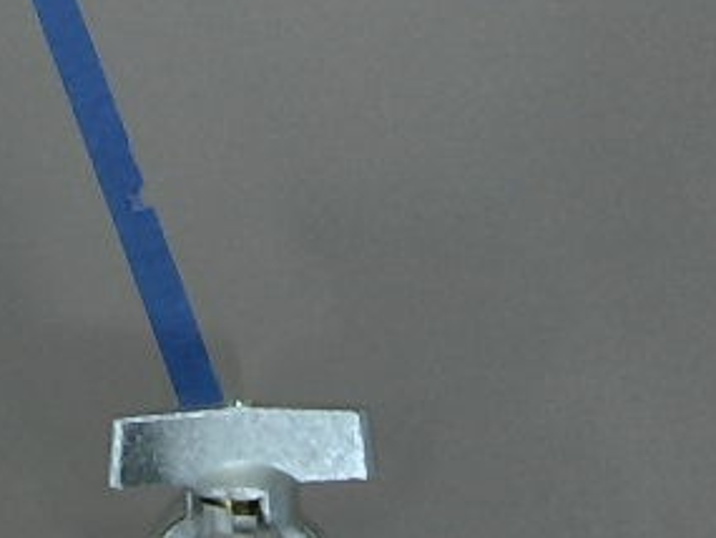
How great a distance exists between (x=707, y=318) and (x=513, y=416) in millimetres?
50

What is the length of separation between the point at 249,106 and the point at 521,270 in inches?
2.84

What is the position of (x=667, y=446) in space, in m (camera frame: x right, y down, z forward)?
(0.068, 0.039, 0.279)

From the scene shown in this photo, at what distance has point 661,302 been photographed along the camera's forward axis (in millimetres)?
279

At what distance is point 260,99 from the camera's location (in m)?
0.27

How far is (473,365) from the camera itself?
0.27 m

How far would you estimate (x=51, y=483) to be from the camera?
10.19 inches

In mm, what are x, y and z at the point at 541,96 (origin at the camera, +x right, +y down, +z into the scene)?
(42, -40, 275)

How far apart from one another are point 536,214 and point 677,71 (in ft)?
0.16

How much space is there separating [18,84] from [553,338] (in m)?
0.14

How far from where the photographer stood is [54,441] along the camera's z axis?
25.9cm

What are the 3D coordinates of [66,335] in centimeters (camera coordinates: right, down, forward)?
(-6.6, 1.5, 25.9)

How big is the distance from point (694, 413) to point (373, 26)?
0.11 m

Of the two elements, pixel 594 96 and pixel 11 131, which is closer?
pixel 11 131

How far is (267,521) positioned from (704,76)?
5.83 inches

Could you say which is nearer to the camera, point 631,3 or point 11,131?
point 11,131

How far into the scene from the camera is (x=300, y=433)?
22.1 cm

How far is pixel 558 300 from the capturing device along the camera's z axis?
10.87 inches

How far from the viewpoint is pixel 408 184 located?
10.66 inches

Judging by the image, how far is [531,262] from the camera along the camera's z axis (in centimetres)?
27.5
